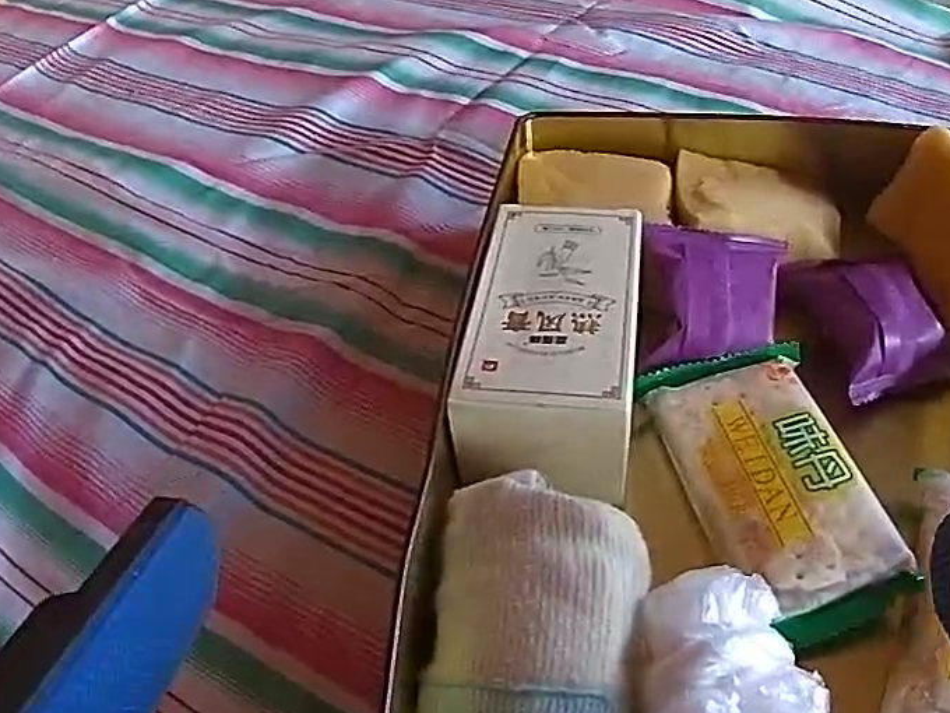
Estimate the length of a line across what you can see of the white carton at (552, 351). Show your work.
True size ≈ 5.2 cm
Edges: (459, 346), (633, 357)
Apparent size = √((633 − 459)² + (357 − 346)²) = 174 px
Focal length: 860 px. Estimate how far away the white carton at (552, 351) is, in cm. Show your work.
Depth = focal length × true size ÷ apparent size = 860 × 5.2 ÷ 174 = 25.7 cm
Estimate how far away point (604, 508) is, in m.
0.220
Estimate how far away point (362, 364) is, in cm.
31.9
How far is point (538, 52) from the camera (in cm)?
50.9
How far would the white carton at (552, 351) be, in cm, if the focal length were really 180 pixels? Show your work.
Depth = focal length × true size ÷ apparent size = 180 × 5.2 ÷ 174 = 5.4 cm
